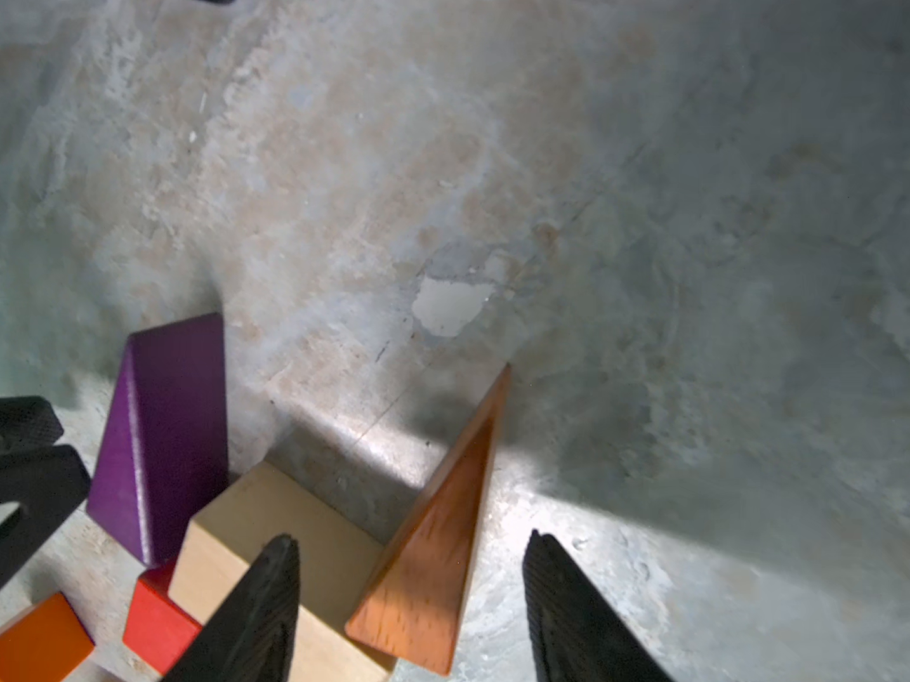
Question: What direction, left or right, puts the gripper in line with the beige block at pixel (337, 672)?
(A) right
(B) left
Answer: B

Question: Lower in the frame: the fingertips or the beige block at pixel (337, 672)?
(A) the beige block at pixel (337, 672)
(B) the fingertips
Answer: A

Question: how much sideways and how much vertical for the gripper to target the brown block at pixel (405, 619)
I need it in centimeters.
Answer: 0.1 centimeters left; 0.7 centimeters down

